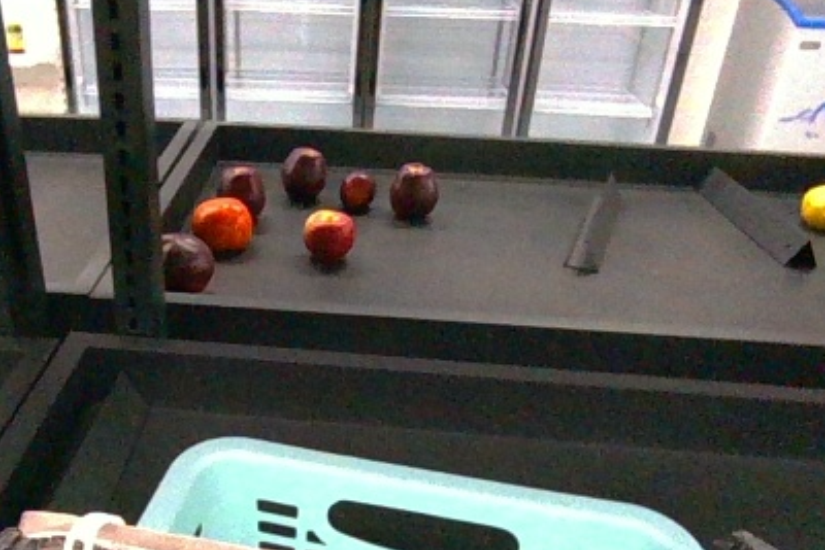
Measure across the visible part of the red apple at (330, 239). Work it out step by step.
Actual size ≈ 8.0 cm
Edges: (330, 209), (330, 262)
Size in the image = 262 − 209 = 53 px
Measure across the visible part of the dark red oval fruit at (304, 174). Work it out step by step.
Actual size ≈ 9.7 cm
Edges: (304, 147), (304, 202)
Size in the image = 202 − 147 = 55 px
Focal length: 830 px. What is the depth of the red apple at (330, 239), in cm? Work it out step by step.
Depth = focal length × actual size ÷ size in the image = 830 × 8.0 ÷ 53 = 125.3 cm
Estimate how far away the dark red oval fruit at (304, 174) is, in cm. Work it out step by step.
Depth = focal length × actual size ÷ size in the image = 830 × 9.7 ÷ 55 = 146.4 cm
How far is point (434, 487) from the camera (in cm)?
45.2
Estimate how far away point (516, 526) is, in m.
0.450
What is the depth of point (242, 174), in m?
1.371
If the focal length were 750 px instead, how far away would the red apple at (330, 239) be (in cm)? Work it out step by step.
Depth = focal length × actual size ÷ size in the image = 750 × 8.0 ÷ 53 = 113.2 cm
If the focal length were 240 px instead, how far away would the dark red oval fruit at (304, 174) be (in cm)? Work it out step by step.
Depth = focal length × actual size ÷ size in the image = 240 × 9.7 ÷ 55 = 42.3 cm
